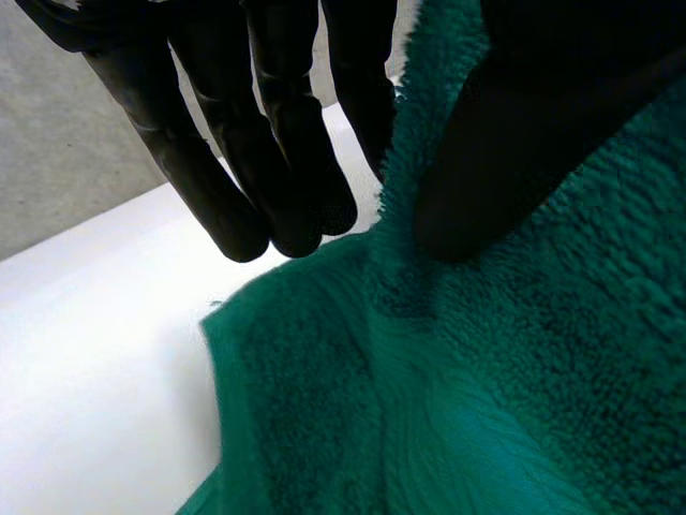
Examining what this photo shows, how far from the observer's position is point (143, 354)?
31.1 cm

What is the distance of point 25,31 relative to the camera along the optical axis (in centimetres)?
42.9

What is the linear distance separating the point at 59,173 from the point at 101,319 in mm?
257

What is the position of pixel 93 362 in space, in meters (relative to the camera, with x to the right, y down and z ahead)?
(-0.187, 0.076, 0.312)

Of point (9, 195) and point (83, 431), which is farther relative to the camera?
point (9, 195)

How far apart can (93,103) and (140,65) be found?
48.0 centimetres

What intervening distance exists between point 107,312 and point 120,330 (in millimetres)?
33

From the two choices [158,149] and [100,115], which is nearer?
[158,149]

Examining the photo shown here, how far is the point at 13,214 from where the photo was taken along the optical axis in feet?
1.63

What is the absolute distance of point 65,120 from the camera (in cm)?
48.3

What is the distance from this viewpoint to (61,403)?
0.937 feet

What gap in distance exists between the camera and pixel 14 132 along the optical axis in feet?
1.52

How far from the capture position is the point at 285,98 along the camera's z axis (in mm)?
132

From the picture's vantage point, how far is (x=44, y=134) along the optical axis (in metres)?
0.48

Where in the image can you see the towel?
(482, 376)

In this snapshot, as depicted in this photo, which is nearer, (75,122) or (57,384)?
(57,384)

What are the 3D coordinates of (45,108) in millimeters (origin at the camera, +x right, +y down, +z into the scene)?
(-335, -171, 468)

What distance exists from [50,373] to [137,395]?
3.31 inches
